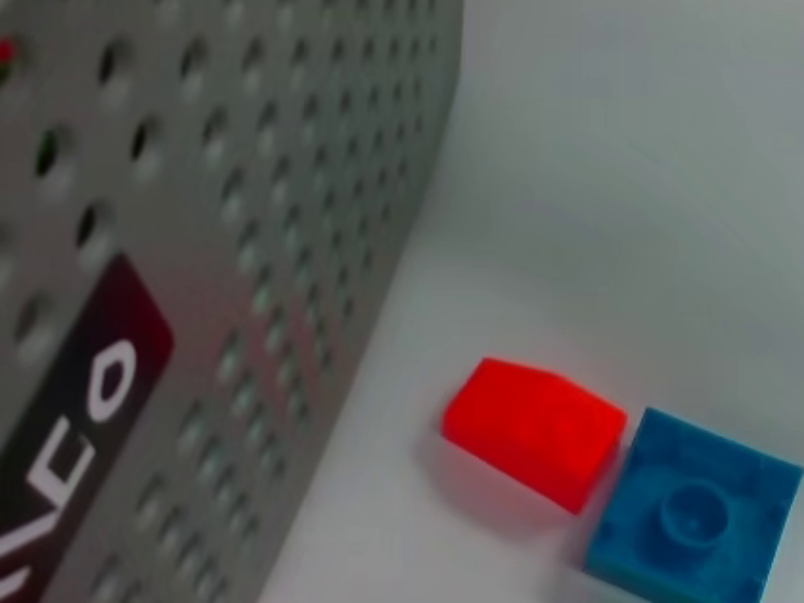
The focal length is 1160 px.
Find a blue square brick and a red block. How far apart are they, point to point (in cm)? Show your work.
Blue square brick: pixel (697, 512), depth ≈ 21.6 cm
Red block: pixel (523, 418), depth ≈ 21.5 cm
Offset across the image ≈ 3.7 cm
Depth offset = 21.6 - 21.5 = 0.1 cm
Total distance = √(offset across the image² + depth offset²) = √(3.7² + 0.1²) = 3.7 cm
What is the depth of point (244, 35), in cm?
12.3
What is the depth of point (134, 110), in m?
0.105
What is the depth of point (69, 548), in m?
0.120
